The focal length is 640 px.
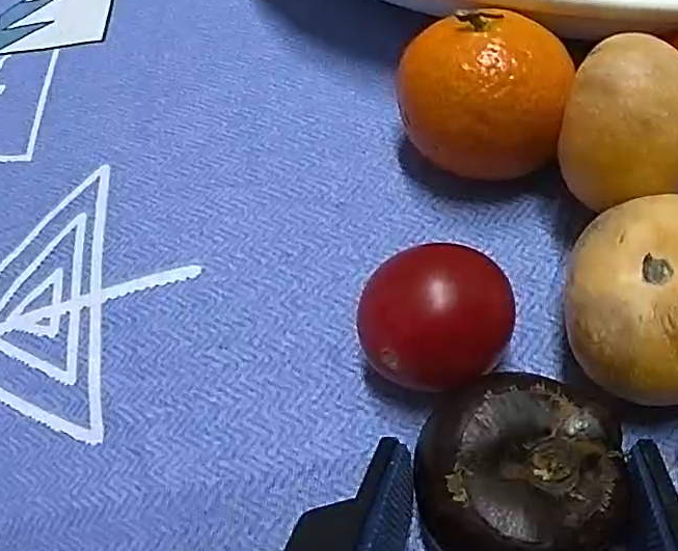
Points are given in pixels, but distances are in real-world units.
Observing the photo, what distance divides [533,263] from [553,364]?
27mm

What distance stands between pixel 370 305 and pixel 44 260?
0.108 meters

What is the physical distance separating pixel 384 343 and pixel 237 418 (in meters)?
0.041

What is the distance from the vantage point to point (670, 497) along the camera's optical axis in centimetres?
8.7

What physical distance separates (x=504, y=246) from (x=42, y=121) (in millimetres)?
170

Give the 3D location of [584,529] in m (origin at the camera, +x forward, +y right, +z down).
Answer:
(0.096, 0.040, 0.044)

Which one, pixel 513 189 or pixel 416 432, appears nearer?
pixel 416 432

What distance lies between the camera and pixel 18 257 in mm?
178

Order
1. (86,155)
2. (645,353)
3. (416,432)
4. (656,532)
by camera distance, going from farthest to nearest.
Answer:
(86,155) → (416,432) → (645,353) → (656,532)

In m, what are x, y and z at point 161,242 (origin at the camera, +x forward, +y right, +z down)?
(0.169, -0.049, -0.009)

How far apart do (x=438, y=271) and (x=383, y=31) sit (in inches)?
4.59

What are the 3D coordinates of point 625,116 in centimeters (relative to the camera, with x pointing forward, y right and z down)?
(12.0, 5.8, -3.4)

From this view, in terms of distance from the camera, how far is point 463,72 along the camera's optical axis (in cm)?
13.8

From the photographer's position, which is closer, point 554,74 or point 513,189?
point 554,74

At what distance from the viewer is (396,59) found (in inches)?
7.68

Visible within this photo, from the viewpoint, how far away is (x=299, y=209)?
6.59 inches

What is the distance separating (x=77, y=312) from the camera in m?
0.162

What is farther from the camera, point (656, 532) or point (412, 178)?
point (412, 178)

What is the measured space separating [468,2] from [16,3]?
0.241 m

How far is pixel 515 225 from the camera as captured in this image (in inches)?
6.03

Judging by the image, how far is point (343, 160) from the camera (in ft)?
0.571

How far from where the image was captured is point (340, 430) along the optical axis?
0.435 ft

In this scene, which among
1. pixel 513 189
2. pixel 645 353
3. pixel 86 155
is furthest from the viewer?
pixel 86 155
